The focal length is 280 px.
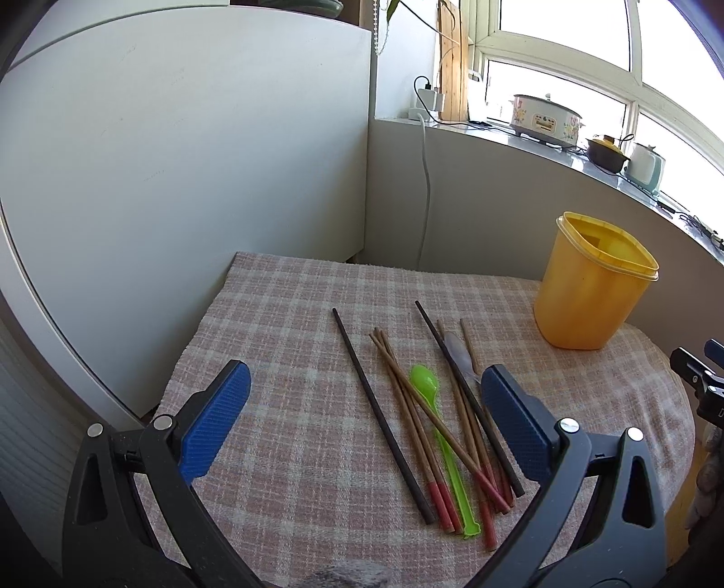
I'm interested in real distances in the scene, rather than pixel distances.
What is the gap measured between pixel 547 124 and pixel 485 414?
0.842 m

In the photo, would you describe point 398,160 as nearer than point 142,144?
No

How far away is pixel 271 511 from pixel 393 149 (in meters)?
0.568

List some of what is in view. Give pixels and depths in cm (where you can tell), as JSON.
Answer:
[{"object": "clear spoon", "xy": [456, 353]}, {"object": "green plastic spoon", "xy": [425, 385], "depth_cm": 23.9}, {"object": "white cabinet wall", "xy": [180, 158], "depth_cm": 24.5}, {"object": "checked cloth", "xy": [280, 316], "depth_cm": 30.4}]

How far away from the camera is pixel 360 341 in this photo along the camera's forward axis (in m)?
0.283

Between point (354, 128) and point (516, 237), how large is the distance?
0.357m

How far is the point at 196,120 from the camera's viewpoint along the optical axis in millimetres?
236

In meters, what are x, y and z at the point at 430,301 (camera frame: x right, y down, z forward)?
(0.082, 0.018, 0.336)

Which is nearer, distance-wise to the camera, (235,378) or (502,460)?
(235,378)

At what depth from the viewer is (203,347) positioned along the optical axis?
259 millimetres

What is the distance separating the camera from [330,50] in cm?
32.7

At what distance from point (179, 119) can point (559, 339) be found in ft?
1.652

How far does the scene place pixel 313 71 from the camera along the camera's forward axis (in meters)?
0.330

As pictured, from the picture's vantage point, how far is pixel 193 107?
0.225 meters

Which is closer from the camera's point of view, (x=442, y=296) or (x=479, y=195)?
(x=442, y=296)

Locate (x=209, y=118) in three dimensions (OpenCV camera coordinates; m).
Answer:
(-0.181, -0.199, 0.249)

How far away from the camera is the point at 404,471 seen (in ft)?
0.580

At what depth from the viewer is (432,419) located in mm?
210
